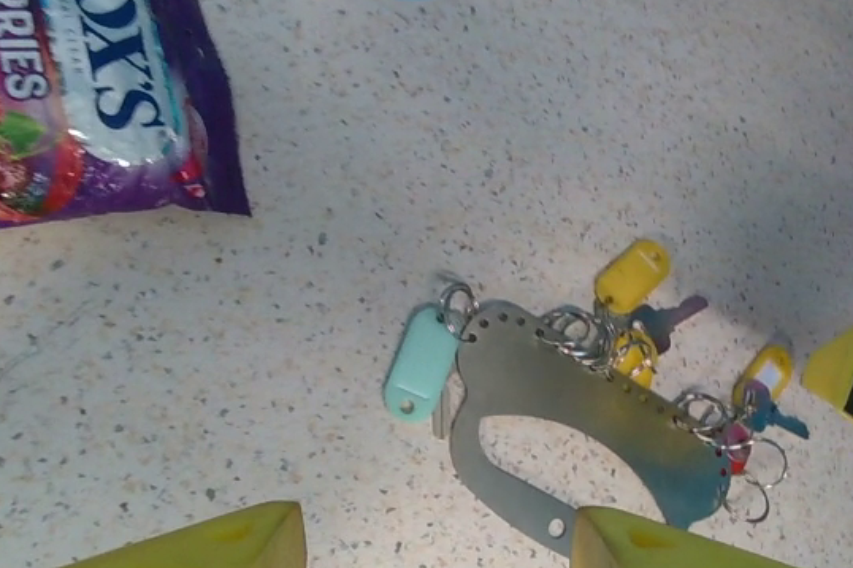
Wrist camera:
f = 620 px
The off-center distance of the purple candy bag at (78,99) from the gripper centerline is 12 cm left.
Along where the gripper points, the separation between its tips and the purple candy bag at (78,99) is 14 cm.
